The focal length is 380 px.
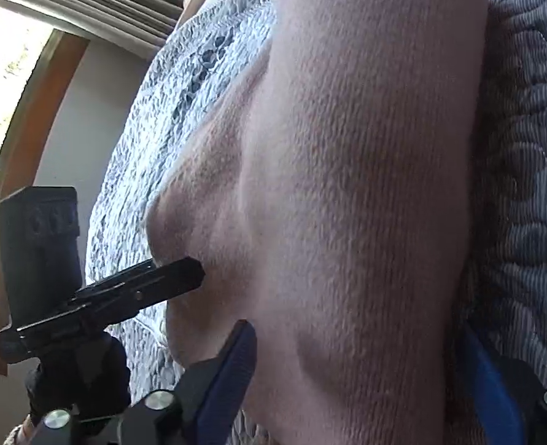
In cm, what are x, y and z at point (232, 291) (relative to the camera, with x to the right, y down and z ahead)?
(-2.1, 3.3, 18.3)

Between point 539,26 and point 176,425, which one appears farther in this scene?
point 539,26

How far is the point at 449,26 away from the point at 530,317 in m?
0.100

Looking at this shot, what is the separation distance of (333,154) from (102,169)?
1593mm

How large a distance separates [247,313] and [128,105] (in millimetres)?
1578

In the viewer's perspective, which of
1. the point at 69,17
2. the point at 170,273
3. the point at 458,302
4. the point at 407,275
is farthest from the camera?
the point at 69,17

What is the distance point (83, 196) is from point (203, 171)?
1462 mm

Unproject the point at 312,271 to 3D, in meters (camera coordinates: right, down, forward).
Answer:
(0.011, 0.015, 0.111)

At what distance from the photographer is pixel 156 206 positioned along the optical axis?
245 millimetres

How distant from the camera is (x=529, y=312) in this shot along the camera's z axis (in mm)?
100

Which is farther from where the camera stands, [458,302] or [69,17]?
[69,17]

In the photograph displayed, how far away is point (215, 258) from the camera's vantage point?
19.9 cm

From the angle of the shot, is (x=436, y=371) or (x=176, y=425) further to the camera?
(x=436, y=371)

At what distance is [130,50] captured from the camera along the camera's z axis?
1.372 metres

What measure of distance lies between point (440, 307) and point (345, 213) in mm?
40

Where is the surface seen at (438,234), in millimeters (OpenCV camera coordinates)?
(47, 3, 101)

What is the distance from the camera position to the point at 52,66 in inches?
52.45

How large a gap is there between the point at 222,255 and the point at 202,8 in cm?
82.9

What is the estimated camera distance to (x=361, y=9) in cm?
10.4

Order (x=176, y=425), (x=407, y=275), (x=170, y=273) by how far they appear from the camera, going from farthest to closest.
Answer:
(x=170, y=273) → (x=407, y=275) → (x=176, y=425)

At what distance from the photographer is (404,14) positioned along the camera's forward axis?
10.0 centimetres

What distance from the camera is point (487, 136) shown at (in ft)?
0.419

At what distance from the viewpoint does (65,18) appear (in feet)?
3.976
